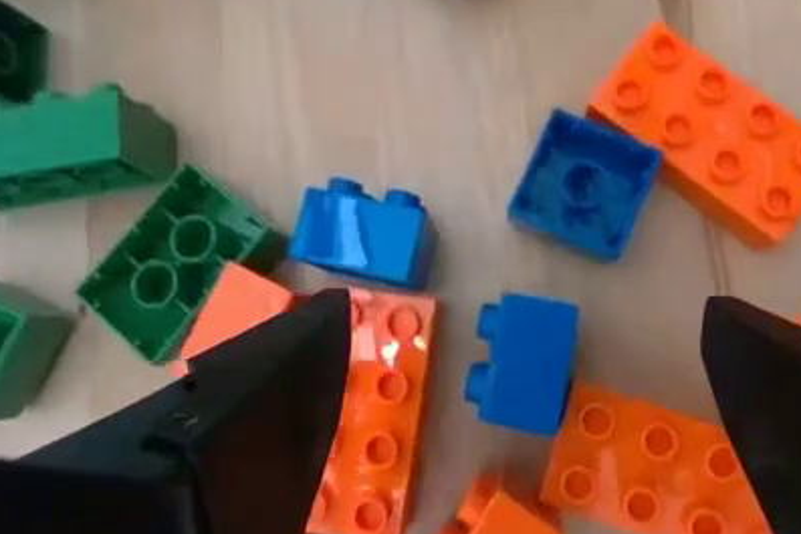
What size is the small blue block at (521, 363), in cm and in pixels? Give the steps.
Physical span ≈ 3.3 cm
Endpoints: (508, 428), (536, 296)
Span in the image = √((536 - 508)² + (428 - 296)²) = 135 px
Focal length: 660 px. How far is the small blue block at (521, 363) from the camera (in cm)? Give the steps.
Distance from the camera = focal length × physical span / span in the image = 660 × 3.3 / 135 = 16.1 cm
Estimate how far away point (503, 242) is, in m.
0.198
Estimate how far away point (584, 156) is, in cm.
18.3
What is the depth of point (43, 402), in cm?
19.7
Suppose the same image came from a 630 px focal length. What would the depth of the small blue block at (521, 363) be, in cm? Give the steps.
Distance from the camera = focal length × physical span / span in the image = 630 × 3.3 / 135 = 15.4 cm
